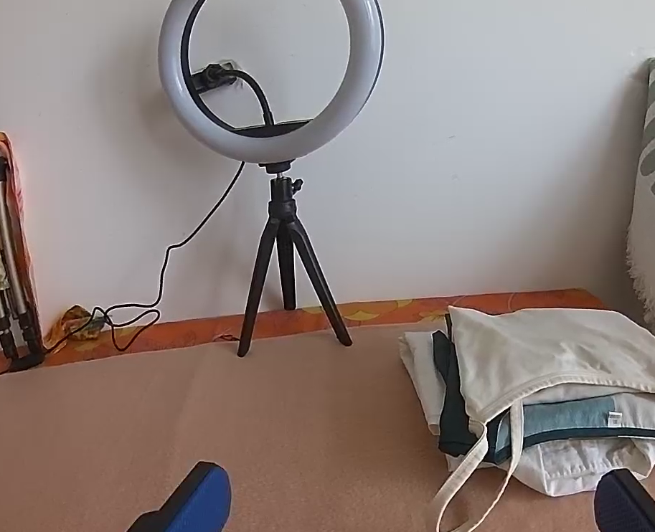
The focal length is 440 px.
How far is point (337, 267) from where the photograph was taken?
643 millimetres

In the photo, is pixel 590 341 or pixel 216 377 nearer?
pixel 590 341

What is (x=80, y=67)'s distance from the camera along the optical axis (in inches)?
19.78

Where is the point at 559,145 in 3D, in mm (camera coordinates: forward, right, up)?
(587, 338, 196)

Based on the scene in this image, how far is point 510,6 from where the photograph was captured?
0.515 m

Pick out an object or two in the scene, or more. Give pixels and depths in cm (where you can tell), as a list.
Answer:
- cream strap (473, 492): 29.9 cm
- ring light (272, 48)

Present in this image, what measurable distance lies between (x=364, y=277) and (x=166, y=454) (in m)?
0.382

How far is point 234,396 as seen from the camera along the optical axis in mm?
448

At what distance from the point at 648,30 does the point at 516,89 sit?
28.9 centimetres

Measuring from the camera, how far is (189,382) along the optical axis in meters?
0.478

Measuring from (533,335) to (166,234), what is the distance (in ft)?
1.603

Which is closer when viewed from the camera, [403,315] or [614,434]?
[614,434]

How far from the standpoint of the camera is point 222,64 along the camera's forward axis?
0.507 metres

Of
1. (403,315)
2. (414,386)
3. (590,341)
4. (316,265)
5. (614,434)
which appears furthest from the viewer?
(403,315)

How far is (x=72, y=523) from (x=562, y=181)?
75.3 cm

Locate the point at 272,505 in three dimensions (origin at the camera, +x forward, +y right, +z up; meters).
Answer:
(0.310, -0.050, -0.184)

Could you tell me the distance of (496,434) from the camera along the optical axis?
29.4cm

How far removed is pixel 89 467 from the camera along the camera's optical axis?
353mm
